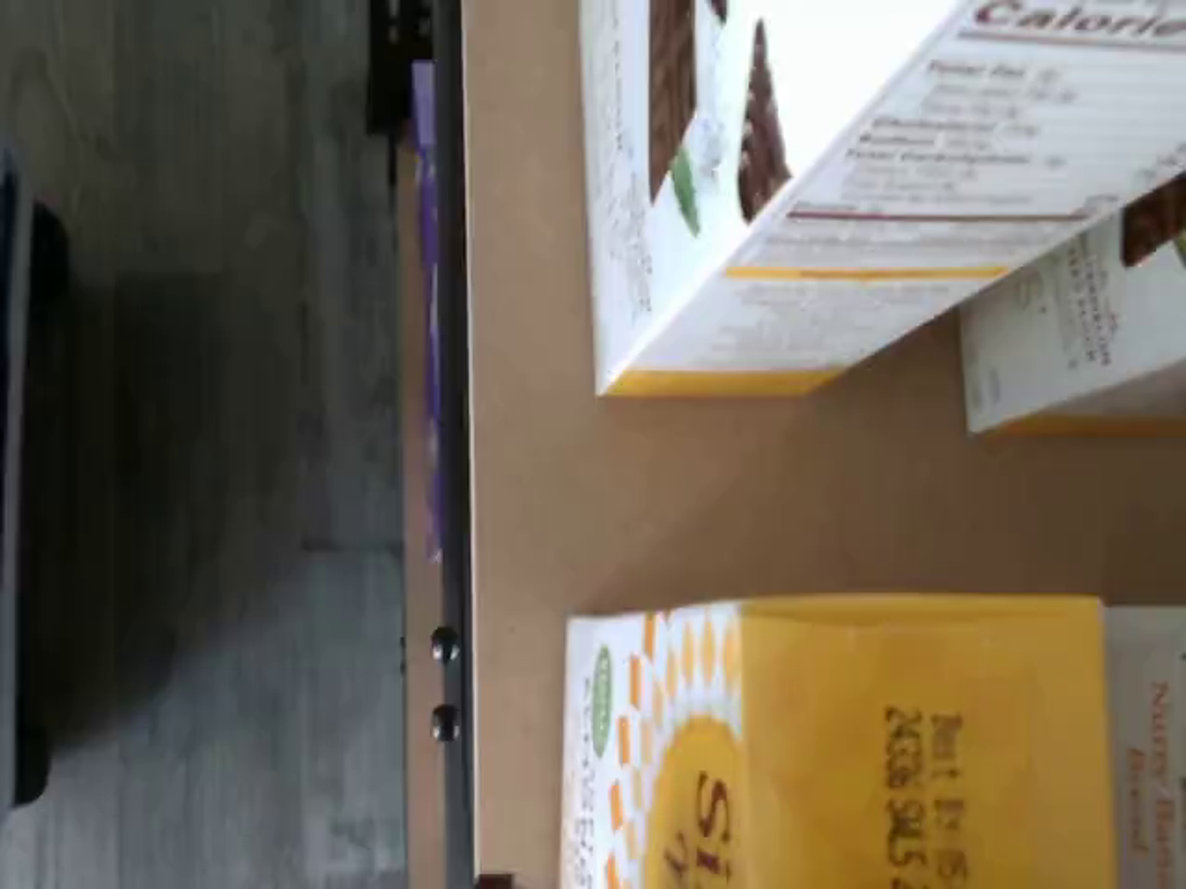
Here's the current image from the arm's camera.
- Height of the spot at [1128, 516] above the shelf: 0.0 centimeters
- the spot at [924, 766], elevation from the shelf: 13.8 centimeters
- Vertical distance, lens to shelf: 25.3 centimeters
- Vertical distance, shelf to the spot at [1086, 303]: 5.3 centimeters
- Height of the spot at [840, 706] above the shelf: 13.7 centimeters
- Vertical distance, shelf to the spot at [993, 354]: 1.5 centimeters
